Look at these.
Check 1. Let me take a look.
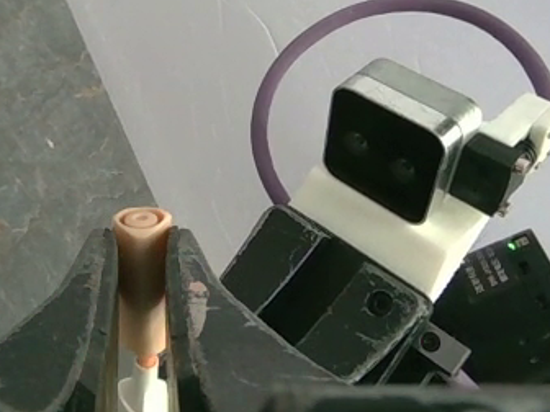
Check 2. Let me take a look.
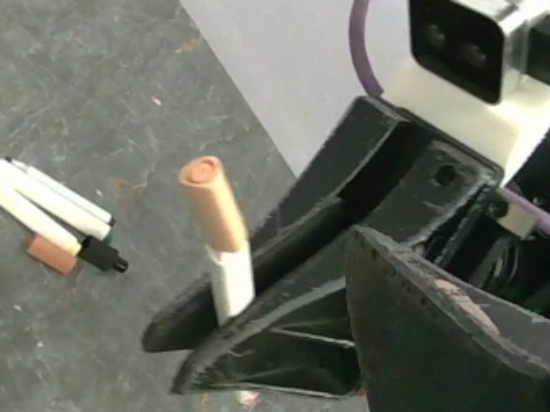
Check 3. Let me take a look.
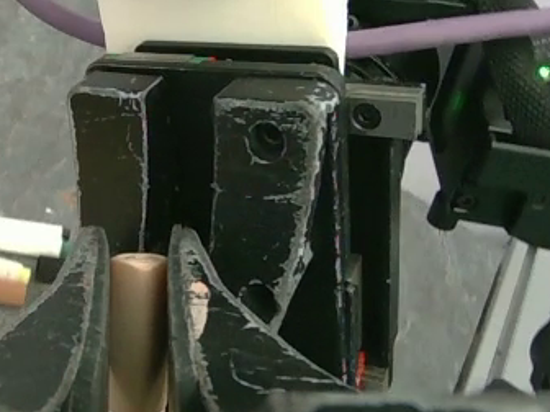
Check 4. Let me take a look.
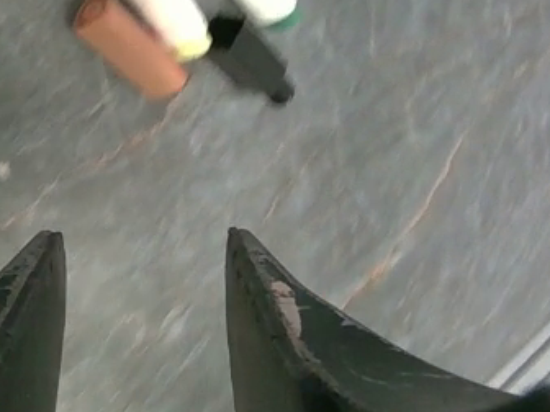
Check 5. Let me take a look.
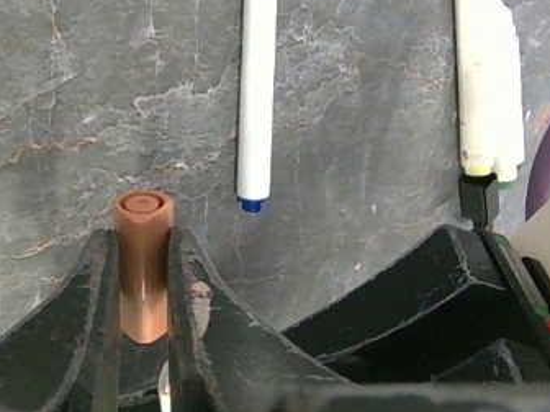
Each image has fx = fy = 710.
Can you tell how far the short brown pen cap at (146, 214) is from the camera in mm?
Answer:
137mm
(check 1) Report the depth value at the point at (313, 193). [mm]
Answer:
256mm
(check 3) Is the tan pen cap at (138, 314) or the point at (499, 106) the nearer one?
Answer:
The tan pen cap at (138, 314)
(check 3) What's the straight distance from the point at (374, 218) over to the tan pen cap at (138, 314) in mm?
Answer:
87mm
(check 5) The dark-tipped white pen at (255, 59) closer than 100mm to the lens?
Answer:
No
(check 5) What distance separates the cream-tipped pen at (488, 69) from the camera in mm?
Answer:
302mm
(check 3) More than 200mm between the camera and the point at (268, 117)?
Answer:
No
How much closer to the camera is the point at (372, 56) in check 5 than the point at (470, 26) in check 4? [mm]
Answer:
44mm
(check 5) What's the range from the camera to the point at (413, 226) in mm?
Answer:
315mm
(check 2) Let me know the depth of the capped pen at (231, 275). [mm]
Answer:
220mm
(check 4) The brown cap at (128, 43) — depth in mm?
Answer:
165mm
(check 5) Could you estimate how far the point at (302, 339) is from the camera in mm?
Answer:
194mm
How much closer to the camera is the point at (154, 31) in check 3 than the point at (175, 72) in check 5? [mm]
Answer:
28mm
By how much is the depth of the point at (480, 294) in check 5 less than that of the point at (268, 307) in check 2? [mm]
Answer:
62mm
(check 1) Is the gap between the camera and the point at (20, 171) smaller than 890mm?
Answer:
Yes
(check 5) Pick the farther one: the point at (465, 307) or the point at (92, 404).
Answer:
The point at (465, 307)
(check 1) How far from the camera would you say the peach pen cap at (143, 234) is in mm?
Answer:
134mm
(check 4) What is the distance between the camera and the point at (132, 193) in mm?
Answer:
189mm
